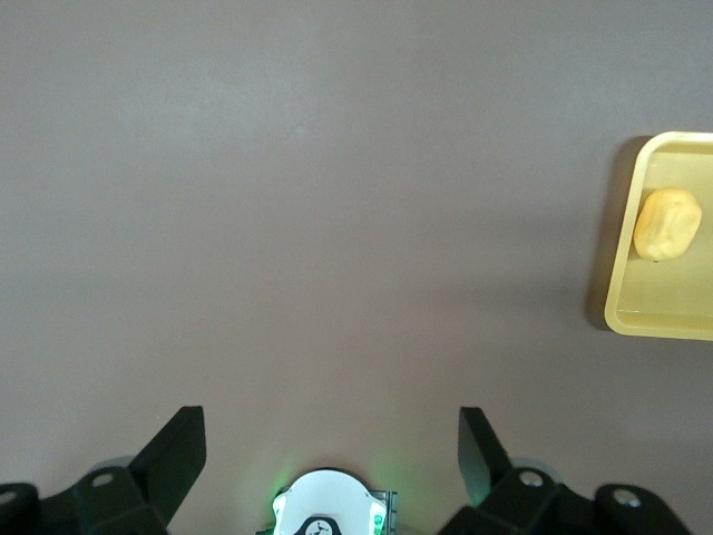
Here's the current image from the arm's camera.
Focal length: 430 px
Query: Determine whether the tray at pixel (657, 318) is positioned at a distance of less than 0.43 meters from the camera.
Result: No.
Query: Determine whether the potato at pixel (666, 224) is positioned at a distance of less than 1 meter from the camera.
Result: Yes.
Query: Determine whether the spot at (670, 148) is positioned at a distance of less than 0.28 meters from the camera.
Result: No.
